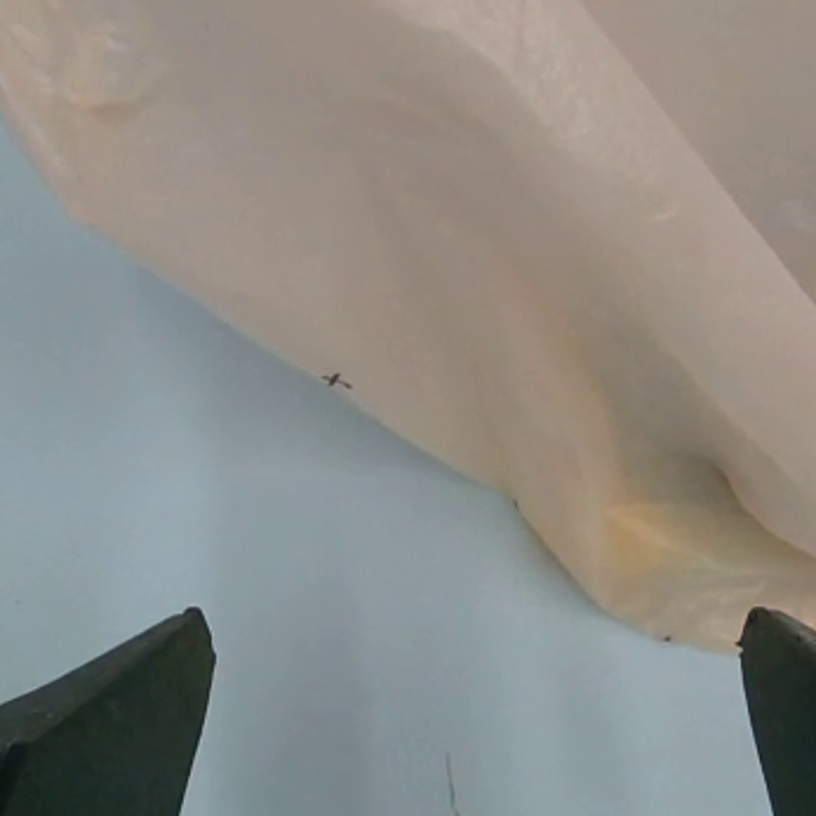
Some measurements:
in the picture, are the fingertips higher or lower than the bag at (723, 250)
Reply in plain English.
In the picture, the fingertips appear lower than the bag at (723, 250).
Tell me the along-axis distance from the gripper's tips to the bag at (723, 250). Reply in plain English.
10.1 centimetres along the approach axis.
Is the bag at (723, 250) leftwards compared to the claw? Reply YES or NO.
NO.
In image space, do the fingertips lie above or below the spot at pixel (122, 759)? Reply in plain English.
The fingertips appear above the spot at pixel (122, 759) in the shot.
